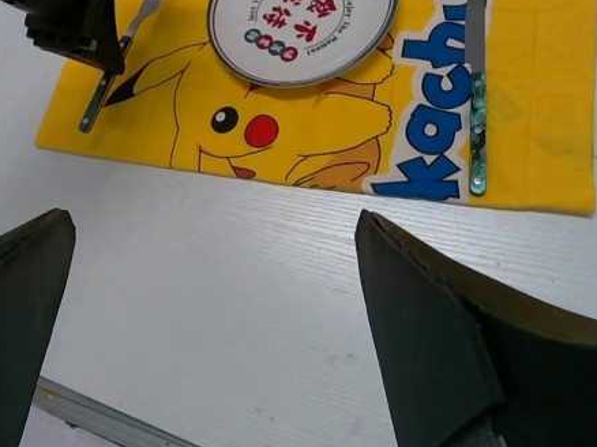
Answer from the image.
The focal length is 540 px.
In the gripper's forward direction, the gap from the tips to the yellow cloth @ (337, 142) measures 24.9cm.
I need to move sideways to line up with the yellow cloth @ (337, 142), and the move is 9.9cm to the right.
